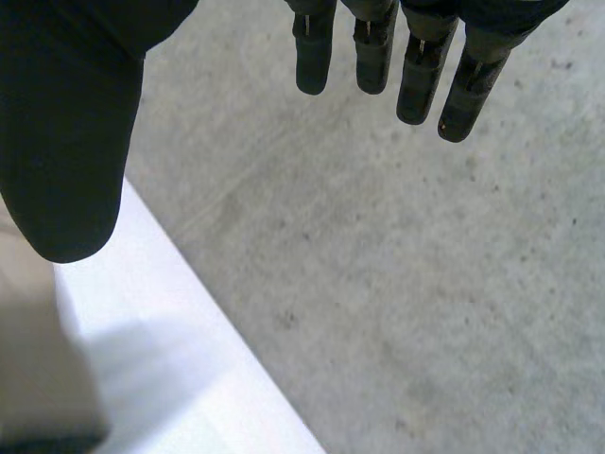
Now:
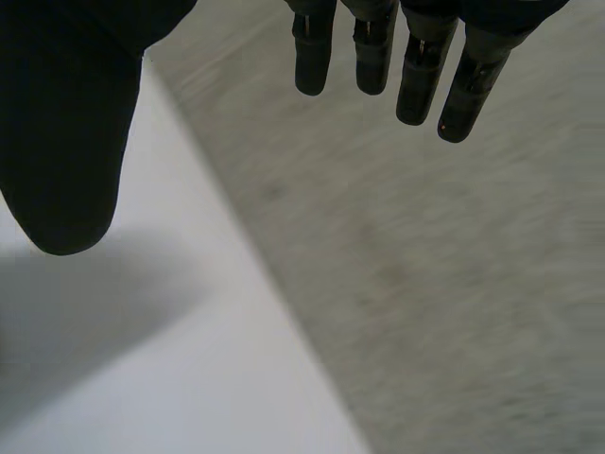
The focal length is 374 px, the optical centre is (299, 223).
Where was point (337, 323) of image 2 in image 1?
out of view
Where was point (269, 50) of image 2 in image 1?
[264, 187]
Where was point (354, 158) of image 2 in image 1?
[361, 279]
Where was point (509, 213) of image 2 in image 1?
[526, 313]
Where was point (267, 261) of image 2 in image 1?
[291, 394]
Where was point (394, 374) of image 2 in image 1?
out of view
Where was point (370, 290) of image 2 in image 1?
[402, 413]
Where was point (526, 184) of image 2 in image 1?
[536, 283]
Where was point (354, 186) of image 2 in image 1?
[367, 306]
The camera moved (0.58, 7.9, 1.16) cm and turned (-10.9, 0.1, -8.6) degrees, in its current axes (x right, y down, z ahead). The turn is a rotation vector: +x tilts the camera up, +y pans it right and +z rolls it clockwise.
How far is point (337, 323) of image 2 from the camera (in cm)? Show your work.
In image 1: out of view, so can't triangulate
Estimated depth ~ 53.7 cm
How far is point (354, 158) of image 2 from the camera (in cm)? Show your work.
In image 1: (361, 279)
Lens distortion: small
Corrected for the turn = (361, 279) rotated by (10.9, -0.1, 8.6) degrees = (356, 216)
Parallax in y = 216 - 158 = 58 px
Pixels from centre = 216 - 223 = -7 px
Depth = (focal length * move down - pixels from centre * move ahead) / parallax = (374 * 7.9 - (-7) * 1.16) / 58 = (2954.6 - (-8.12)) / 58 = 2962.72 / 58 = 51.1 cm
